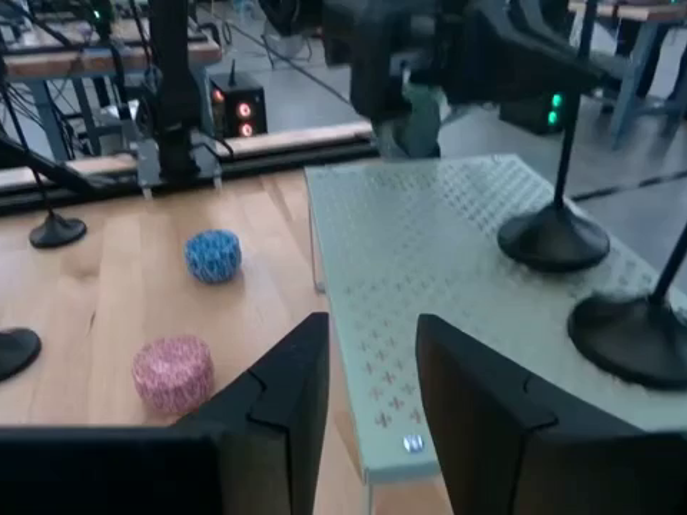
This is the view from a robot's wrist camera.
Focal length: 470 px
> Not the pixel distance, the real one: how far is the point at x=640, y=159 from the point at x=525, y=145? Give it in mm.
Approximately 691 millimetres.
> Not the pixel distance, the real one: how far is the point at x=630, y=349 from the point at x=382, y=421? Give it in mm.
Approximately 129 millimetres.
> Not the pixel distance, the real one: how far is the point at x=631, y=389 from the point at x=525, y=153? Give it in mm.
Approximately 3133 millimetres.
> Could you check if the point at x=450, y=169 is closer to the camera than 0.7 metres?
yes
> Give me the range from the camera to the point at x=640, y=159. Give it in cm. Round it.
I'd estimate 295 centimetres.
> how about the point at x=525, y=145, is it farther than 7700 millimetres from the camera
no
